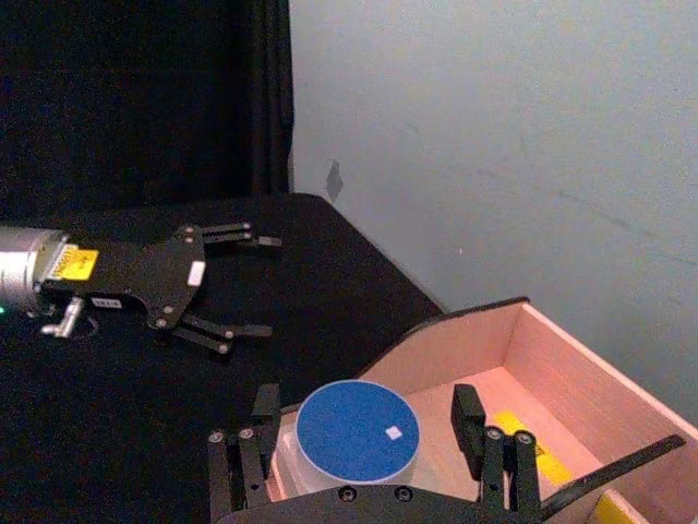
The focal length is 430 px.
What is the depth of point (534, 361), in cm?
27.5
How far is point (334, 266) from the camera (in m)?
0.58
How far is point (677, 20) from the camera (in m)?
0.25
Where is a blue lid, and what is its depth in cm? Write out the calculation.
Pixel: (357, 430)
Opposite edges: (297, 431), (418, 431)
Apparent size = 418 - 297 = 121 px
True size ~ 5.0 cm
Depth = focal length * true size / apparent size = 430 * 5.0 / 121 = 17.8 cm
